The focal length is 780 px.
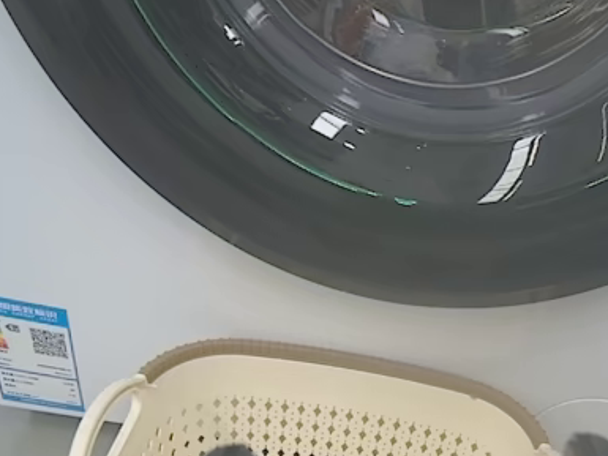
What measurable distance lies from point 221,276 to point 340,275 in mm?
99

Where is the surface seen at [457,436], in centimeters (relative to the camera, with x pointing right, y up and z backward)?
(11.0, -15.2, -54.0)

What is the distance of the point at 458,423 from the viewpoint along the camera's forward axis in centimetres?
53.5

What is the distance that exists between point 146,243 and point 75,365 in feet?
0.43

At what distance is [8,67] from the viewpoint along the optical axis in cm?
47.5

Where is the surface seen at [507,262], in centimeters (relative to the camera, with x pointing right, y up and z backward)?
(11.7, -2.0, -43.4)

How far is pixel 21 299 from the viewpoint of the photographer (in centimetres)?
56.8

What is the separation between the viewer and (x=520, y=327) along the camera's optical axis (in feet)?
1.67

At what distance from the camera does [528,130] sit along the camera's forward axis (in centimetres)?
44.5

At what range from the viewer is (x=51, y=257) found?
54.4 centimetres

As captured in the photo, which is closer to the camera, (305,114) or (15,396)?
(305,114)

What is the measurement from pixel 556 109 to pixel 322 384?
0.25 m

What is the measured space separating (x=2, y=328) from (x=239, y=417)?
0.18 meters

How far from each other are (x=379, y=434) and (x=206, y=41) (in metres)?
0.30

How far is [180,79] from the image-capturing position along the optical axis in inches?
17.25

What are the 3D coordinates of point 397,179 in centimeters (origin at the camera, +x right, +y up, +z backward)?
(5.4, 2.7, -44.6)

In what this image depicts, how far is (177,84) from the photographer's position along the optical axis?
0.44 metres

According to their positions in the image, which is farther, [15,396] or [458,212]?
[15,396]

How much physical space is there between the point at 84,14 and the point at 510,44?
22.8 centimetres

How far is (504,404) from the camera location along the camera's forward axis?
1.682 feet

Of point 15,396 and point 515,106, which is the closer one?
point 515,106
